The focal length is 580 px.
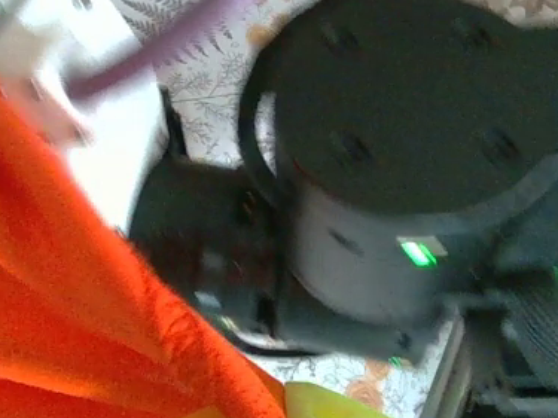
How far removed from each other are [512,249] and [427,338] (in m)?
0.049

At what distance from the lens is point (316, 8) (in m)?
0.122

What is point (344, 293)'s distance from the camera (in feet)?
0.447

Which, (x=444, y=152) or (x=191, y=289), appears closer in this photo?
(x=444, y=152)

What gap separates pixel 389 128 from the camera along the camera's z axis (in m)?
0.109

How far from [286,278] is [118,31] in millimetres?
84

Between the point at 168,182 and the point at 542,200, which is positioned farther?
the point at 168,182

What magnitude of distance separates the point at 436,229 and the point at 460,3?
0.052 meters

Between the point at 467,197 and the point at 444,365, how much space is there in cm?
44.4

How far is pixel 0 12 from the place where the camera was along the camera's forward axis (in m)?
0.128

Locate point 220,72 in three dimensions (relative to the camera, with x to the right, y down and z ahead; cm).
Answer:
(-5.0, -11.7, 49.4)

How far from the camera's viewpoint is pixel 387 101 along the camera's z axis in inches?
4.38

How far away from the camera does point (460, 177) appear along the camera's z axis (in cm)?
10.4

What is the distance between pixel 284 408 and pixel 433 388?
44.6cm

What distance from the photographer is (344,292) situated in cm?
13.5

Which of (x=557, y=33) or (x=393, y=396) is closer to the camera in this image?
(x=557, y=33)

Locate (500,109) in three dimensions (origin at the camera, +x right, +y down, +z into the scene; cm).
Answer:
(4.2, -1.9, 10.9)

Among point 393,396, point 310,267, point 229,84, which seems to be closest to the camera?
point 310,267

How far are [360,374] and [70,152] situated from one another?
35.3cm

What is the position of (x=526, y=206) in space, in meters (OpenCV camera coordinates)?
(0.044, -0.001, 0.103)

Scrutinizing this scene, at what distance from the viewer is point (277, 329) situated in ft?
0.584

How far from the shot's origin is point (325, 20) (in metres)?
0.120

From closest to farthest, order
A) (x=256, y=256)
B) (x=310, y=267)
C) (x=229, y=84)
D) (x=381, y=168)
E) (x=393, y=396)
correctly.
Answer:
(x=381, y=168) → (x=310, y=267) → (x=256, y=256) → (x=393, y=396) → (x=229, y=84)
